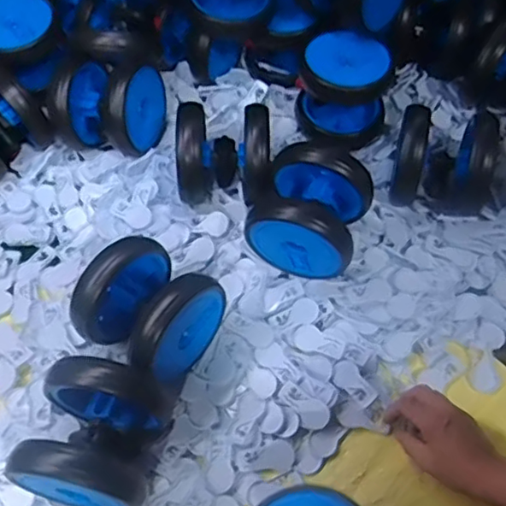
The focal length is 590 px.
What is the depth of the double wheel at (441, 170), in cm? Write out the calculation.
Endpoints: (481, 110), (466, 214)
Physical size ≈ 14.2 cm
Size in the image = √((481 - 466)² + (214 - 110)²) = 105 px
Distance = focal length · physical size / size in the image = 590 · 14.2 / 105 = 79.8 cm
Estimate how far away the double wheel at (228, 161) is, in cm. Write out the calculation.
Endpoints: (196, 102), (196, 205)
Physical size ≈ 13.9 cm
Size in the image = 205 - 102 = 103 px
Distance = focal length · physical size / size in the image = 590 · 13.9 / 103 = 79.6 cm
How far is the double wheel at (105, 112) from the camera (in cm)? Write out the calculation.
Endpoints: (45, 106), (166, 106)
Physical size ≈ 17.5 cm
Size in the image = 166 - 45 = 121 px
Distance = focal length · physical size / size in the image = 590 · 17.5 / 121 = 85.3 cm
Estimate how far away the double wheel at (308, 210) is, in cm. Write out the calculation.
Endpoints: (334, 146), (289, 274)
Physical size ≈ 17.0 cm
Size in the image = √((334 - 289)² + (274 - 146)²) = 136 px
Distance = focal length · physical size / size in the image = 590 · 17.0 / 136 = 73.8 cm
